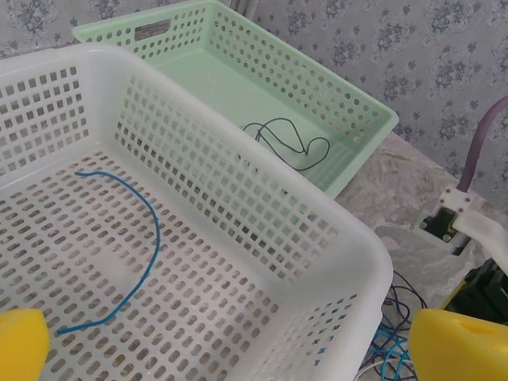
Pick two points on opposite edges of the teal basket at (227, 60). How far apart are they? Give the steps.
True span ≈ 33.5 cm
Opposite edges: (136, 13), (367, 156)
Apparent span = √((367 − 136)² + (156 − 13)²) = 272 px
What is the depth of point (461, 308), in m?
0.264
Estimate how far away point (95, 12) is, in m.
0.552
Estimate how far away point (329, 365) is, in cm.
21.2
